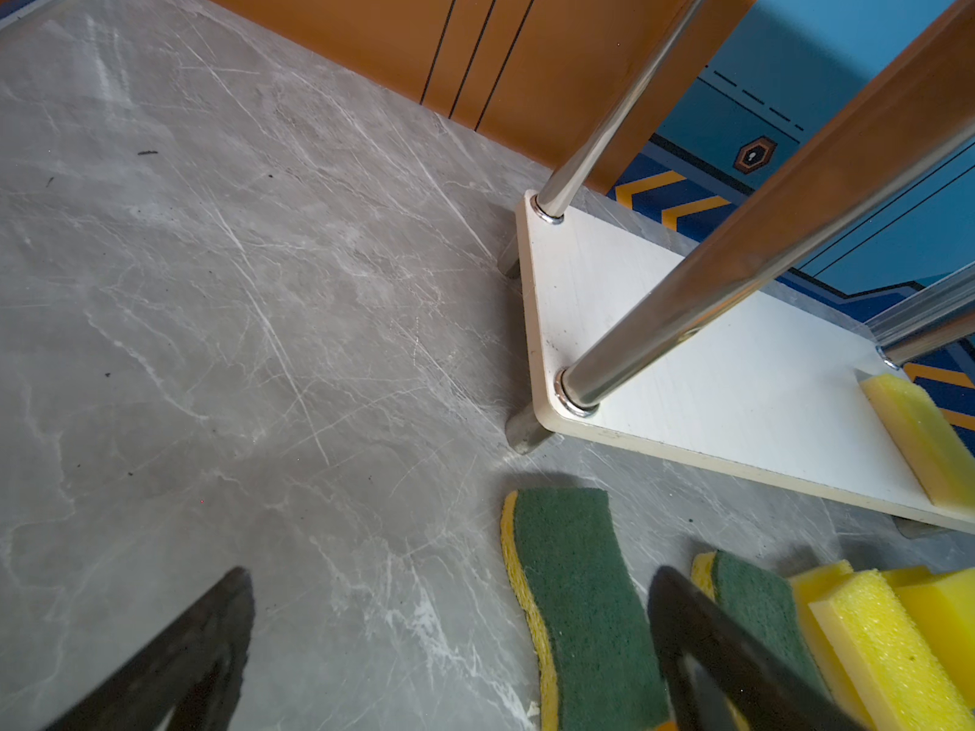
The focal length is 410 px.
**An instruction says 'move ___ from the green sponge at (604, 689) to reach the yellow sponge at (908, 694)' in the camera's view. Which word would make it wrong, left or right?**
left

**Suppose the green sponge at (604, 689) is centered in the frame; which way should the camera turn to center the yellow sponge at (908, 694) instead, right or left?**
right

